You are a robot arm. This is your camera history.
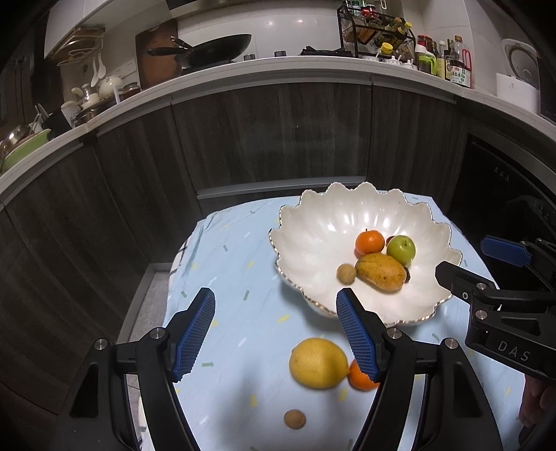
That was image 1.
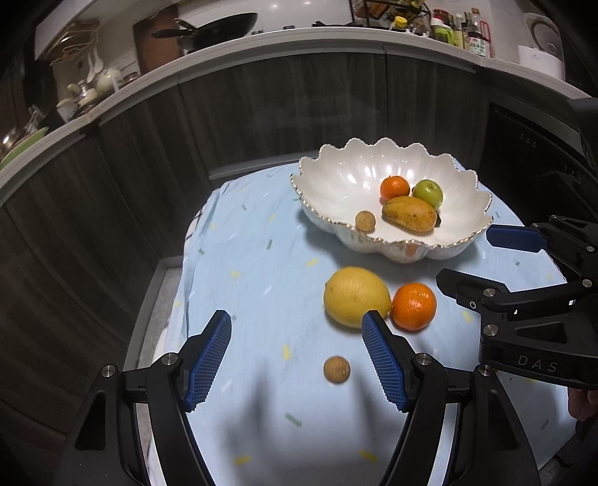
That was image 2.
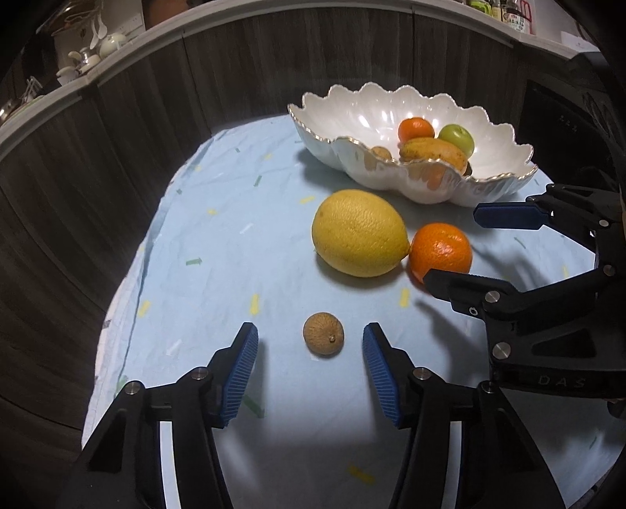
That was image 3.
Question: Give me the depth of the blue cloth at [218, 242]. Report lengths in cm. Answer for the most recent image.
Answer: 18.9 centimeters

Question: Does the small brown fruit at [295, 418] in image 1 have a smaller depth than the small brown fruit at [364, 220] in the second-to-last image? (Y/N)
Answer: Y

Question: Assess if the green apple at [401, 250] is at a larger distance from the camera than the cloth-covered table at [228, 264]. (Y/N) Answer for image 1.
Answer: N

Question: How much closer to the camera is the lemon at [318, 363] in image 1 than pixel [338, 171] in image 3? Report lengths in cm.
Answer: 7.2 centimeters

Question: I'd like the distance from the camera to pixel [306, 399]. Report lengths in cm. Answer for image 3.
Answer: 11.4 centimeters

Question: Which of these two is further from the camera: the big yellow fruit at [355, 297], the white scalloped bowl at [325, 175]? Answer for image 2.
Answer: the white scalloped bowl

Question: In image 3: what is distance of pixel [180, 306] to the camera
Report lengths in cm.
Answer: 15.4 centimeters

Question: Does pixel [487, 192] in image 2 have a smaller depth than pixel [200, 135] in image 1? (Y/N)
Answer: Y

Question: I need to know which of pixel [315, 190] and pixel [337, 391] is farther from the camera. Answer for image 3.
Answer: pixel [315, 190]

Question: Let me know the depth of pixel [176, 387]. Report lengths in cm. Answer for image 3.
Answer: 6.5 centimeters

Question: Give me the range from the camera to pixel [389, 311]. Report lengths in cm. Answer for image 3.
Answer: 14.2 centimeters

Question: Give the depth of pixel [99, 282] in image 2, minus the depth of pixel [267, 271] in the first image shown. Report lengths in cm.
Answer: 21.7 centimeters

